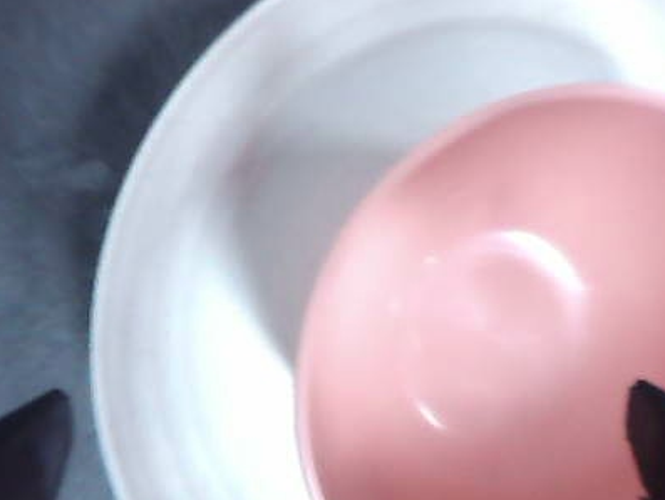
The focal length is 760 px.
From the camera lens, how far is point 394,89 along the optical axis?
195 millimetres

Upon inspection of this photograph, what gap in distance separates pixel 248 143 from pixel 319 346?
55mm

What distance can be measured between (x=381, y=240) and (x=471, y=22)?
6.1 cm

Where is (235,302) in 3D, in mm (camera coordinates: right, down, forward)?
(-24, 13, 192)

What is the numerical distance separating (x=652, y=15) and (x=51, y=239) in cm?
16.4

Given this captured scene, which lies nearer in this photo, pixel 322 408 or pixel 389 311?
pixel 322 408

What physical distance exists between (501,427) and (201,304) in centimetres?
8.5

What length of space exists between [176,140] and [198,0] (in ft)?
0.136

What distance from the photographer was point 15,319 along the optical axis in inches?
7.64

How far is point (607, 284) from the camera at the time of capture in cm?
20.2

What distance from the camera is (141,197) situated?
0.570 ft

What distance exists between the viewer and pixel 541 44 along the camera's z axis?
19.8 cm

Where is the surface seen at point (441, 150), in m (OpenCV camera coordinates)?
(0.022, -0.020, 0.154)

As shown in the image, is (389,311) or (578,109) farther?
(389,311)

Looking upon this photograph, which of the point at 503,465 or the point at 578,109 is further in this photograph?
the point at 503,465

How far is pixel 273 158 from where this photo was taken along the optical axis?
7.53 inches

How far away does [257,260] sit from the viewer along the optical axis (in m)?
0.193

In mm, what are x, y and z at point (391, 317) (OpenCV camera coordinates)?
(15, 17, 195)

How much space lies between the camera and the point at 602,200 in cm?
18.9

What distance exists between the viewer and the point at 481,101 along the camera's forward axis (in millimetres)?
201

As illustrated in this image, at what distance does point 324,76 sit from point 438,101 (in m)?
0.032
